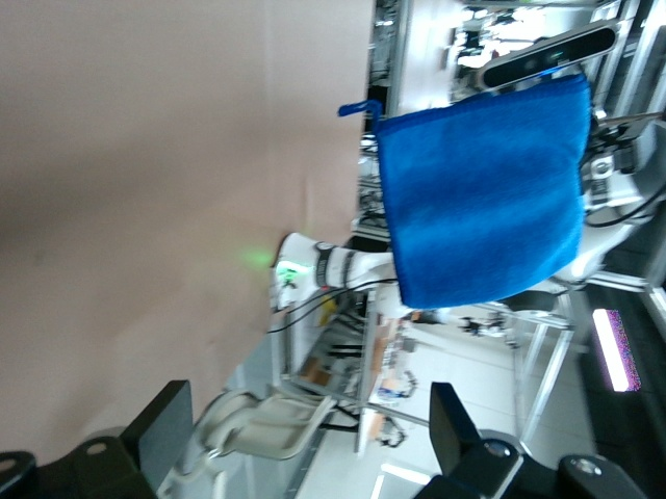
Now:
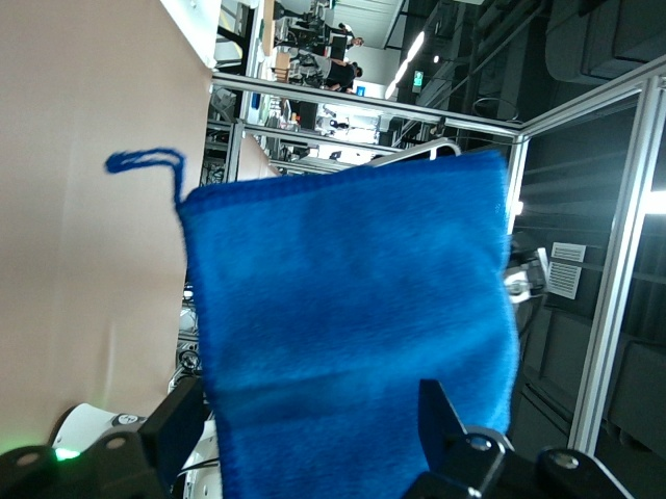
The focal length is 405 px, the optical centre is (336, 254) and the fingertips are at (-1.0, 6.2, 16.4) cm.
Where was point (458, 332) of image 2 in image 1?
[536, 196]
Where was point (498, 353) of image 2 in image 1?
[564, 211]
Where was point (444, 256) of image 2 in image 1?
[529, 150]
